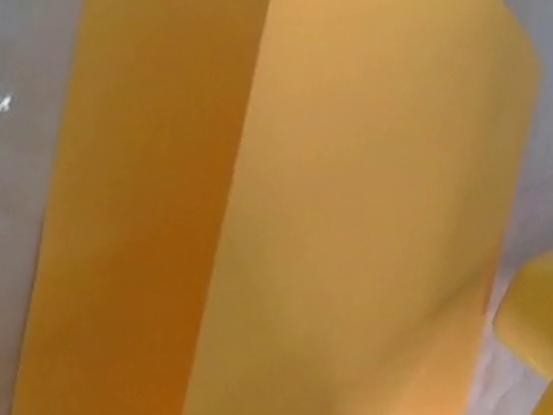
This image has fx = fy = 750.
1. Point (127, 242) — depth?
3.9 in
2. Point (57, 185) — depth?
3.6 in
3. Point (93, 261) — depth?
3.8 in
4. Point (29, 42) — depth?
3.5 in
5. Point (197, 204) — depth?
4.2 in
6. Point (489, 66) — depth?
5.6 in
